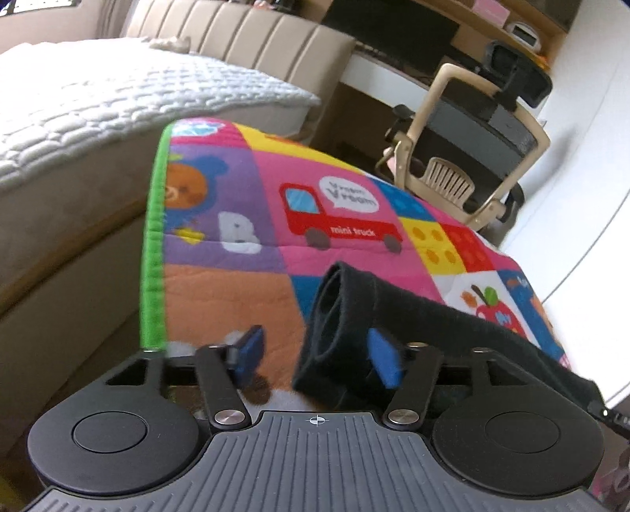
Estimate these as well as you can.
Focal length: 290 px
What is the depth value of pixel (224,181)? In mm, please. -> I'd estimate 267mm.
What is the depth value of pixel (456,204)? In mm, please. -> I'd estimate 973mm.
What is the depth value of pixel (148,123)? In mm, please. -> I'd estimate 382mm.
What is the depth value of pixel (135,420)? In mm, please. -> I'd estimate 53mm.
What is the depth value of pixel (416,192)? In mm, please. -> I'd estimate 989mm.
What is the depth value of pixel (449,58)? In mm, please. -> I'd estimate 1198mm.
